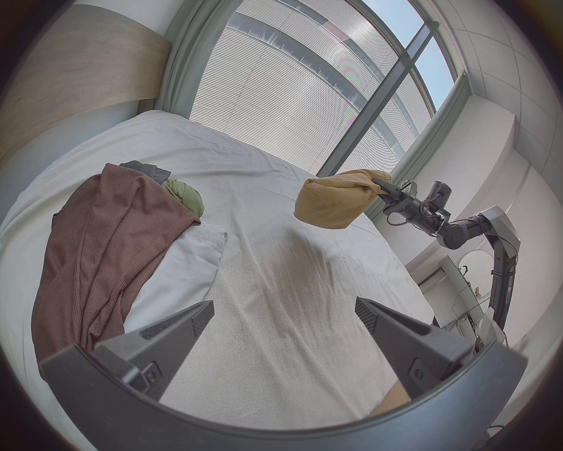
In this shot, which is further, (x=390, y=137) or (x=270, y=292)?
(x=390, y=137)

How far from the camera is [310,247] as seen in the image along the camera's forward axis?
0.492 m

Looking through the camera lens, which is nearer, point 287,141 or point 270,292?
point 270,292

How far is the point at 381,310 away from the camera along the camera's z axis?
2.61 inches

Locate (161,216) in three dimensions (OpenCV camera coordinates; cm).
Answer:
(-22.4, -1.8, 23.9)

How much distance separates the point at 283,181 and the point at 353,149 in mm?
1017

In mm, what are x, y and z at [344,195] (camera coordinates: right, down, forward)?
(127, -61, 286)

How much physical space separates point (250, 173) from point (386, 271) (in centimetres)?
83.0

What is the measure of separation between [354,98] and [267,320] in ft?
5.693

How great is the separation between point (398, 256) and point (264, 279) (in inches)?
83.99

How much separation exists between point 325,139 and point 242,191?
1207 mm

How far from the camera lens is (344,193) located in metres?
0.286

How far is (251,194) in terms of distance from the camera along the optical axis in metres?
0.531

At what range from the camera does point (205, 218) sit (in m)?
0.351

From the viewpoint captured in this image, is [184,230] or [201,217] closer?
[184,230]

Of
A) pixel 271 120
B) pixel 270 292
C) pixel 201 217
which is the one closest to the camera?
pixel 270 292

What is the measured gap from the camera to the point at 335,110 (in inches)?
44.36

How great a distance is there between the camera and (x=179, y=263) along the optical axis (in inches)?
8.41

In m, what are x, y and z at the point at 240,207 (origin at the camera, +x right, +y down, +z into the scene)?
(-0.123, -0.056, 0.450)

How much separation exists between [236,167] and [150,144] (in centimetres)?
36.9

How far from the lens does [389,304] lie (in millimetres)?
482

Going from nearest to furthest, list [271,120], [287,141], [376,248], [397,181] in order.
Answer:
[376,248], [271,120], [287,141], [397,181]

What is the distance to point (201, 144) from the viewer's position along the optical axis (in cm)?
62.1
